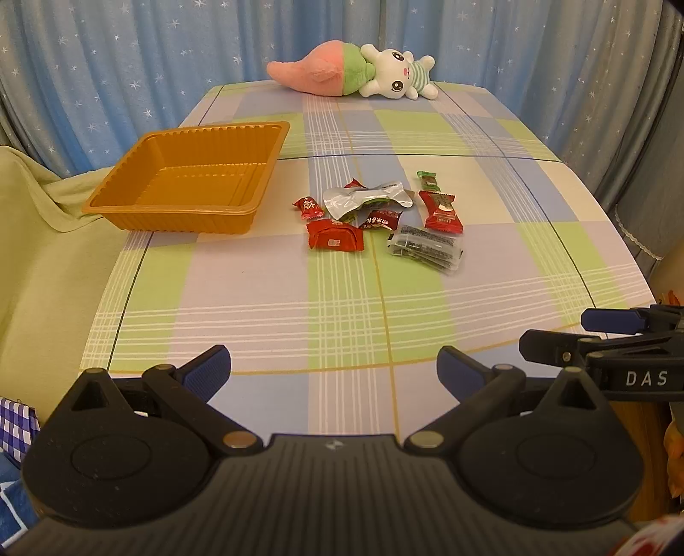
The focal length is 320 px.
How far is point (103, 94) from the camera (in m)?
0.744
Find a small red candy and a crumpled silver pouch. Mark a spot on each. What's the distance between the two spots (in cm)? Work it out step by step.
Small red candy: at (307, 206), depth ~ 39.7 cm
Crumpled silver pouch: at (368, 198), depth ~ 39.2 cm
Offset across the image ~ 7.8 cm
Depth offset = 39.7 - 39.2 = 0.5 cm
Distance = sqrt(offset across the image**2 + depth offset**2) = sqrt(7.8**2 + 0.5**2) = 7.8 cm
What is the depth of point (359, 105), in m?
0.619
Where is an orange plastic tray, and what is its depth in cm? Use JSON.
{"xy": [171, 223], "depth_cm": 36.3}
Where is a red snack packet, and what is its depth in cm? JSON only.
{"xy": [336, 240], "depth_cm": 36.1}
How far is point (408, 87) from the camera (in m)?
0.628
